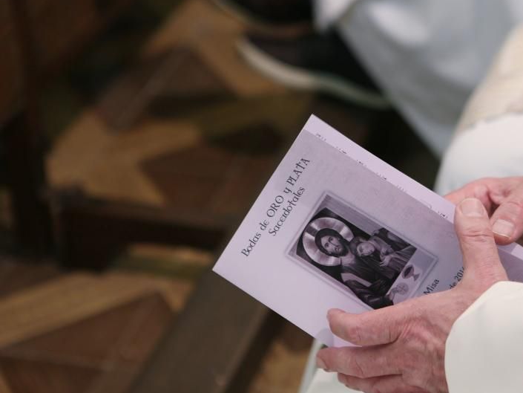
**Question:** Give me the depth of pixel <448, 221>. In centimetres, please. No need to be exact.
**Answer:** 75 centimetres

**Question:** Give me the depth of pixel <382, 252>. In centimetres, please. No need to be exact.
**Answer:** 75 centimetres

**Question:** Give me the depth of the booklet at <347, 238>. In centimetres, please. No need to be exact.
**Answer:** 75 centimetres

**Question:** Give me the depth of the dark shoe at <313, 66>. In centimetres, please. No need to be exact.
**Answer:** 142 centimetres

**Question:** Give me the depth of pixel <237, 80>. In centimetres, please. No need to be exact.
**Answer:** 158 centimetres

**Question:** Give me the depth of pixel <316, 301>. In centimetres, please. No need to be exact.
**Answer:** 77 centimetres

